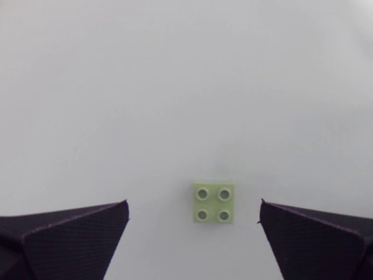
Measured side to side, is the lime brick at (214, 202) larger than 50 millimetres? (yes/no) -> No
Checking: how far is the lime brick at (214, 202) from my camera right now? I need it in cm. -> About 15.2 centimetres
